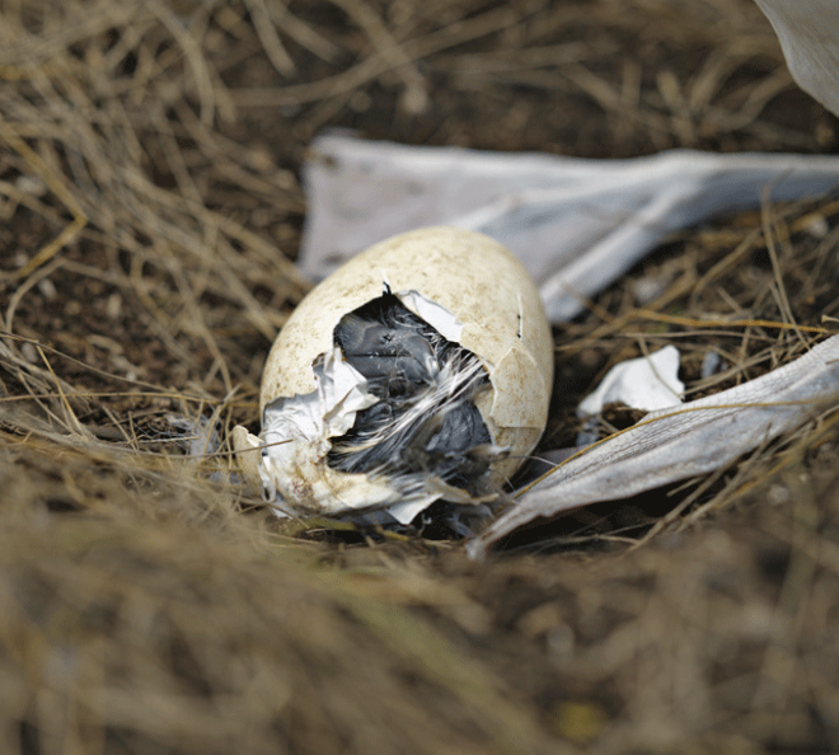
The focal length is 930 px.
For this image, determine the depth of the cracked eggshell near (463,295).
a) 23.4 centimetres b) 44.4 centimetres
a) 23.4 centimetres
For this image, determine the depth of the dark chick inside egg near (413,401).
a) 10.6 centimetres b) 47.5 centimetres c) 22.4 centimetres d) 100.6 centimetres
c) 22.4 centimetres
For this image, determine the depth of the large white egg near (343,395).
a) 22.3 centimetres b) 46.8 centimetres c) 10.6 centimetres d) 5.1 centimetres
a) 22.3 centimetres
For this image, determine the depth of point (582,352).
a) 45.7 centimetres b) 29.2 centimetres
b) 29.2 centimetres
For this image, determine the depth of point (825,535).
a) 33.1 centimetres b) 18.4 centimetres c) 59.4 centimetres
b) 18.4 centimetres
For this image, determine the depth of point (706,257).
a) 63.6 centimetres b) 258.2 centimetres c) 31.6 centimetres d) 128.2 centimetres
c) 31.6 centimetres
